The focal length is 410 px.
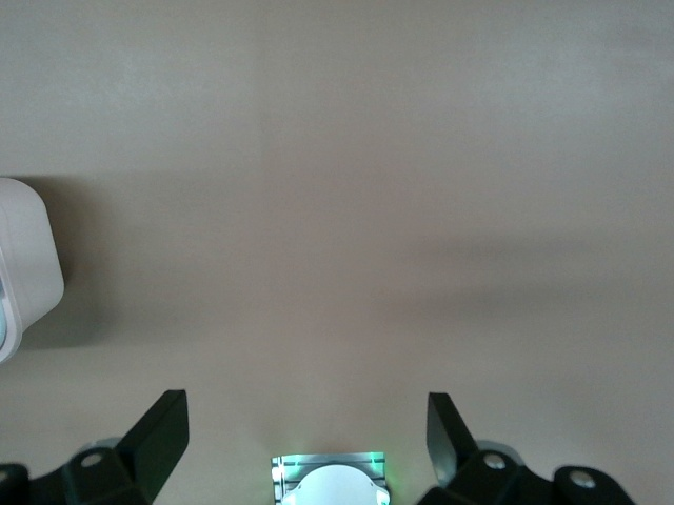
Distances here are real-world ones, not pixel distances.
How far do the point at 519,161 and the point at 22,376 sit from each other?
2.742 ft

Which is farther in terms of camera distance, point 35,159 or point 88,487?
point 35,159

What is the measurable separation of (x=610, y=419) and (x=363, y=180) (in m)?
0.600

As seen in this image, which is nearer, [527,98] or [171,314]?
[527,98]

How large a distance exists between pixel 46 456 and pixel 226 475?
0.995 feet

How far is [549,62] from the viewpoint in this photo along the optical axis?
54.9 centimetres

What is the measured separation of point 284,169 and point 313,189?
4.9 cm

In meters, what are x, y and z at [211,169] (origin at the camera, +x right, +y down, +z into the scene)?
(-0.181, -0.119, 0.572)

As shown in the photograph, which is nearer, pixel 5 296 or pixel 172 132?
pixel 5 296

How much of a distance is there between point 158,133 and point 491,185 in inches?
18.71

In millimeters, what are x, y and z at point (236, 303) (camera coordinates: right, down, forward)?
(-158, 76, 626)

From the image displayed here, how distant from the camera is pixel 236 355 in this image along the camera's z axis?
648 mm

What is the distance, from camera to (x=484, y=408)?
690 mm

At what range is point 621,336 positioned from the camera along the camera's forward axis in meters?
0.661

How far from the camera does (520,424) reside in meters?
0.700

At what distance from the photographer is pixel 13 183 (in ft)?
1.721

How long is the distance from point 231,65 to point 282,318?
0.368m

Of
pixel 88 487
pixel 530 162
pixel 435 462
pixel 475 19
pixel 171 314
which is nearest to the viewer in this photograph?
pixel 88 487

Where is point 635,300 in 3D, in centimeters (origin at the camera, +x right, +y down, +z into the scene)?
(47.3, 7.4, 64.6)

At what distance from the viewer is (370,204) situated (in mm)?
593

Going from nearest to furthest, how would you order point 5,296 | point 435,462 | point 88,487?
point 88,487, point 435,462, point 5,296

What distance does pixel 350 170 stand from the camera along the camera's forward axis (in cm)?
57.9

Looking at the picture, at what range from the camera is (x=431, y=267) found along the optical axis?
62.1 centimetres
